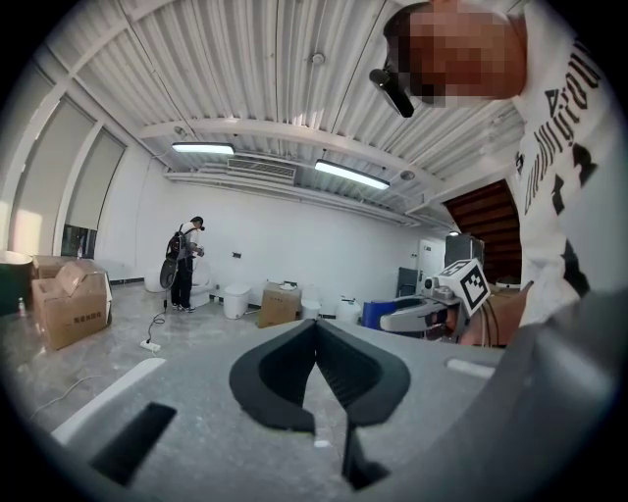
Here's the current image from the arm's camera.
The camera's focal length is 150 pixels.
The camera is separated from the surface at (233,173) by 2.5m.
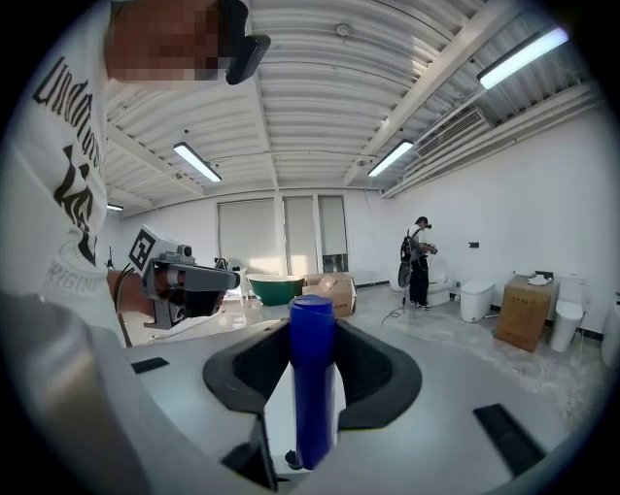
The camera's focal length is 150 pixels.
The camera is separated from the surface at (388,208) by 3.9m.
